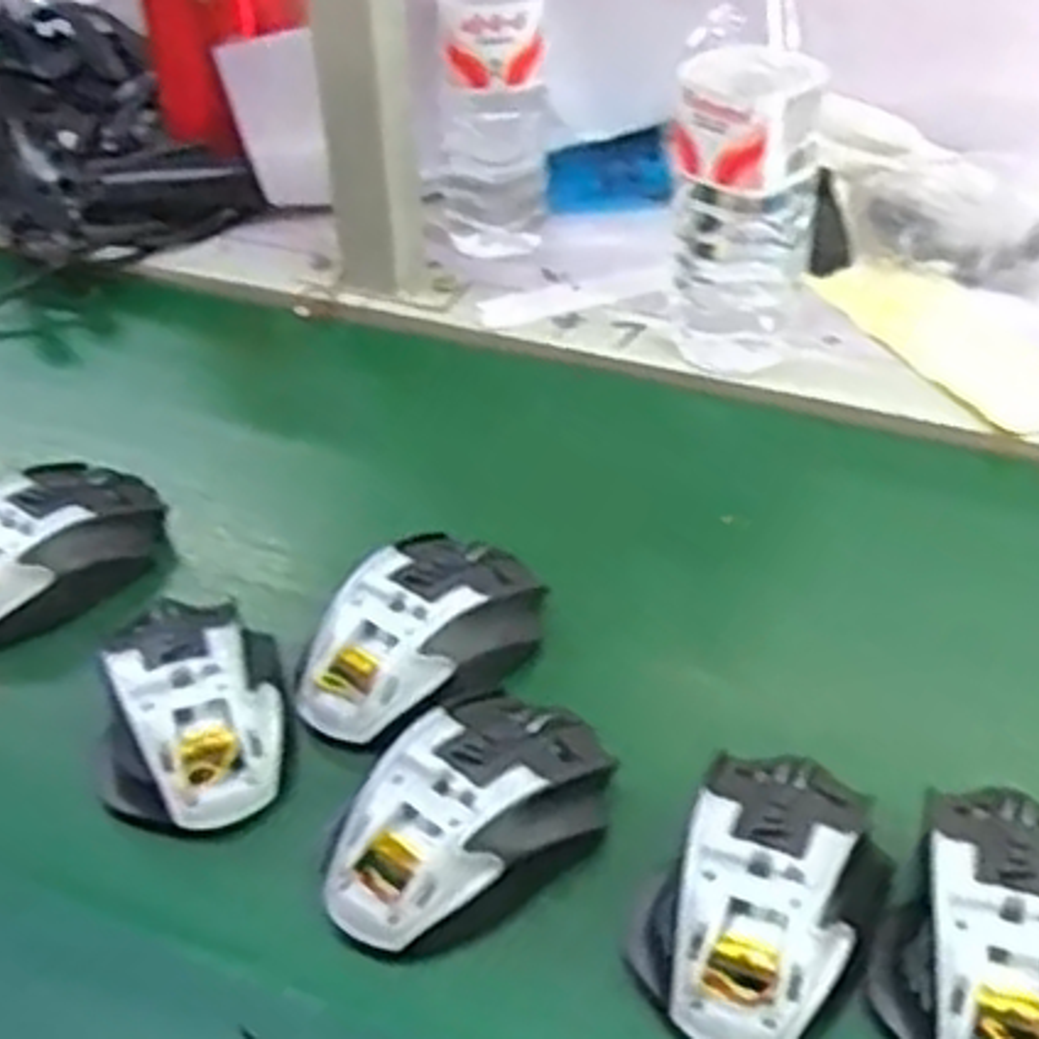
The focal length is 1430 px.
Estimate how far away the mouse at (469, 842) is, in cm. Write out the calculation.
Edges: (331, 923), (589, 724)
True size ≈ 11.6 cm
Size in the image = √((589 - 331)² + (923 - 724)²) = 326 px
Depth = focal length · true size / size in the image = 1430 · 11.6 / 326 = 50.9 cm
